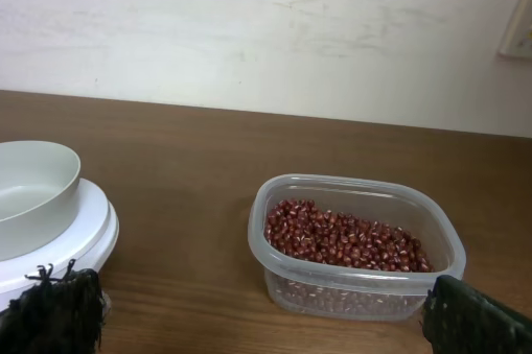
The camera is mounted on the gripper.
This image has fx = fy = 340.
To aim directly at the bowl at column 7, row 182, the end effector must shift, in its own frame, down.
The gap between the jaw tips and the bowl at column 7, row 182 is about 327 mm.
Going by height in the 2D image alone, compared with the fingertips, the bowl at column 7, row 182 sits higher.
